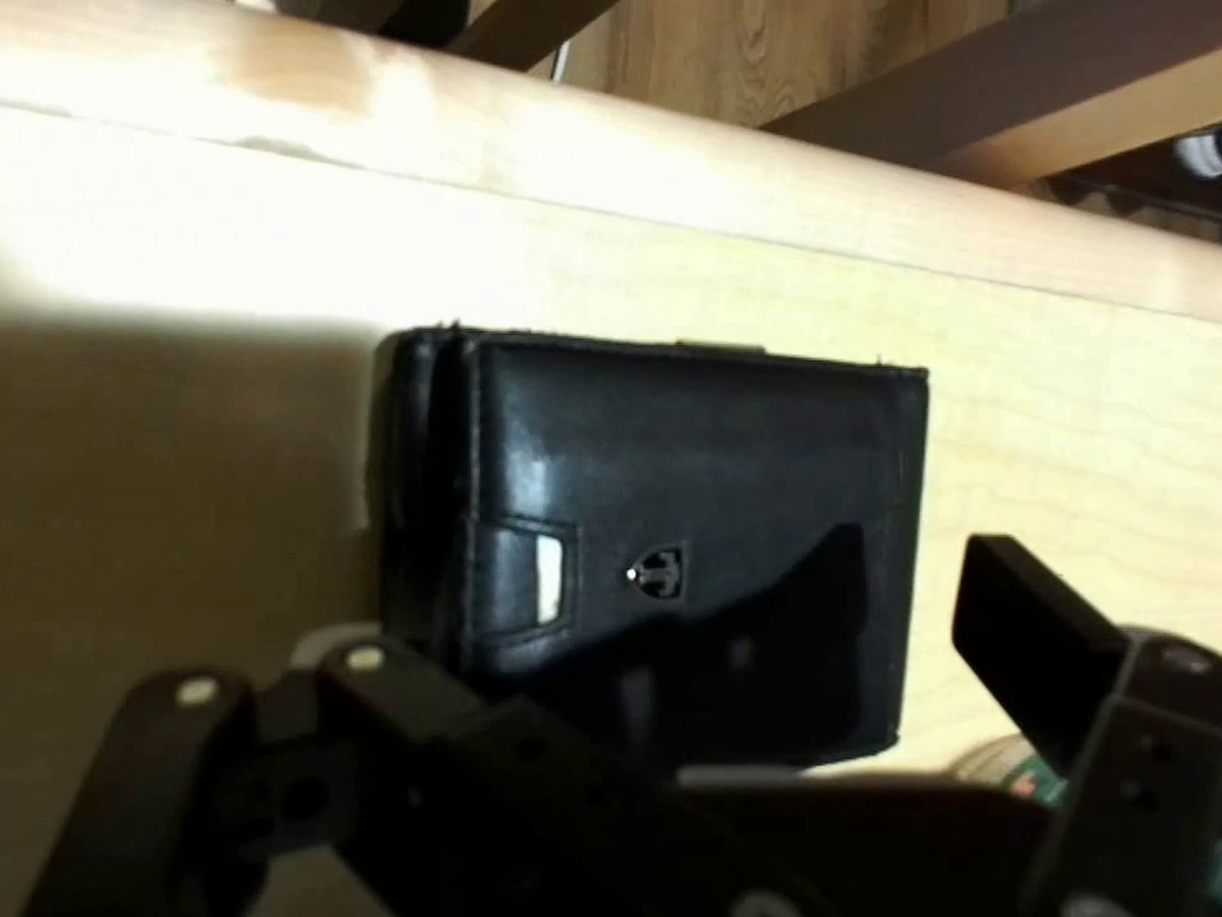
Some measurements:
The camera is separated from the black wallet by 16.7 cm.
The real width of the black wallet is roughly 7.4 cm.
